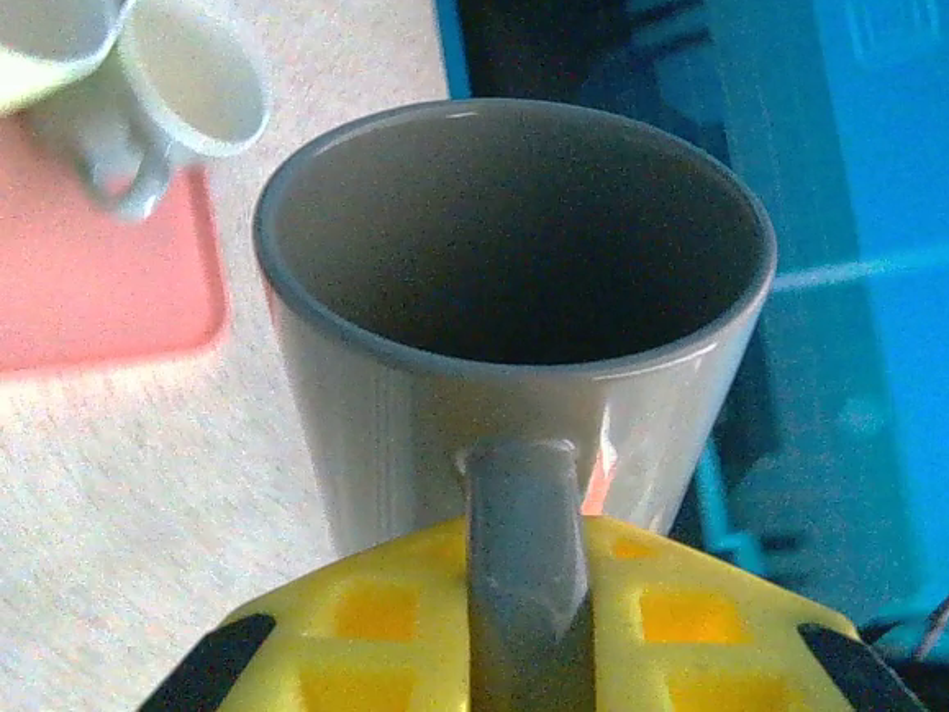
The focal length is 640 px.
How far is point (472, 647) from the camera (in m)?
0.064
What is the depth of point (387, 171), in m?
0.121
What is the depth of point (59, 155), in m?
0.324
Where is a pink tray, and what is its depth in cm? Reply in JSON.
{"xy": [100, 292], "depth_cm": 34.2}
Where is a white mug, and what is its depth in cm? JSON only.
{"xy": [187, 105], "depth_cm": 32.8}
